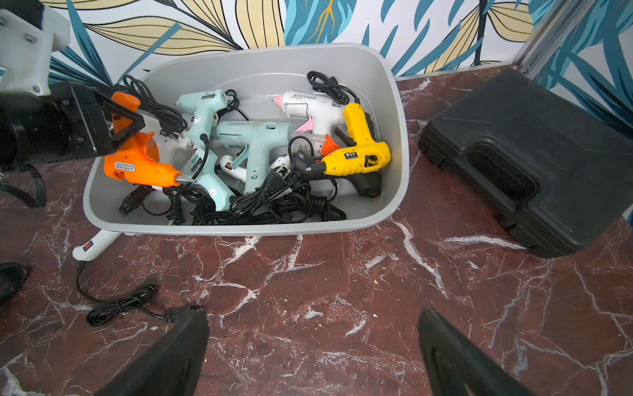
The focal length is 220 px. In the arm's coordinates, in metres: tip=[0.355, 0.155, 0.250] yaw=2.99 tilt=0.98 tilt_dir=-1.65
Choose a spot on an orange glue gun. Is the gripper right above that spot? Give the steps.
Orange glue gun: at (133, 164)
Going straight down, the gripper lands at: (330, 327)
Offset right in the picture ≈ -0.261 m
Offset up in the picture ≈ 0.180 m
Picture right, in the arm's axes = (cos(yaw), sin(yaw)) = (cos(2.99), sin(2.99)) = (-0.989, 0.151)
Picture up, in the arm's axes = (-sin(yaw), cos(yaw)) = (-0.151, -0.989)
Move = offset right · picture right + offset up · picture up = -0.261 · (-0.989, 0.151) + 0.180 · (-0.151, -0.989) = (0.231, -0.217) m
Goal = tip + move = (0.355, 0.155) + (0.231, -0.217) = (0.586, -0.062) m
Distance to move = √(0.231² + (-0.217)²) = 0.317 m
Lined up (within 0.02 m)? 0.317 ≥ 0.02, so no
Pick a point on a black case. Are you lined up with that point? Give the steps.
Black case: at (546, 161)
Going straight down, the gripper lands at: (330, 327)
Offset right in the picture ≈ 0.293 m
Offset up in the picture ≈ 0.180 m
Picture right, in the arm's axes = (cos(yaw), sin(yaw)) = (cos(2.99), sin(2.99)) = (-0.989, 0.151)
Picture up, in the arm's axes = (-sin(yaw), cos(yaw)) = (-0.151, -0.989)
Move = offset right · picture right + offset up · picture up = 0.293 · (-0.989, 0.151) + 0.180 · (-0.151, -0.989) = (-0.317, -0.134) m
Goal = tip + move = (0.355, 0.155) + (-0.317, -0.134) = (0.038, 0.021) m
Distance to move = √((-0.317)² + (-0.134)²) = 0.344 m
Lined up (within 0.02 m)? 0.344 ≥ 0.02, so no
